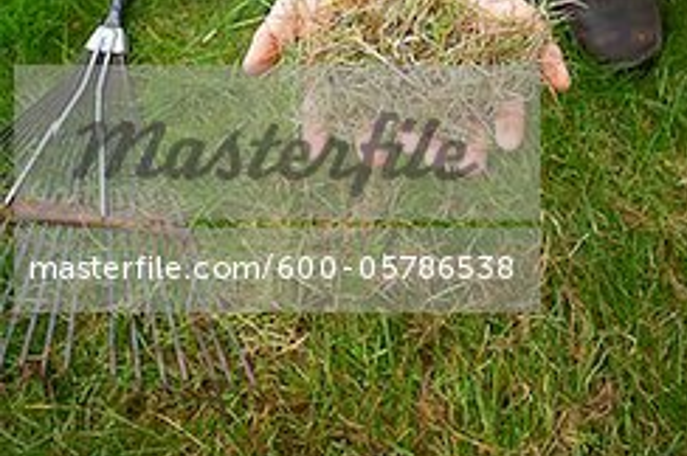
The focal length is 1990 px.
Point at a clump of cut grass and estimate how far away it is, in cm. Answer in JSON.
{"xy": [420, 29], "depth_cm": 150.9}
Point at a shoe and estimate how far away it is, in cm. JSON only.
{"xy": [612, 18], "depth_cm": 190.3}
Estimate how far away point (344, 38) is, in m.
1.51
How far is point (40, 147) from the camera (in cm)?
179.3
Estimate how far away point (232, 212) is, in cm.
179.9
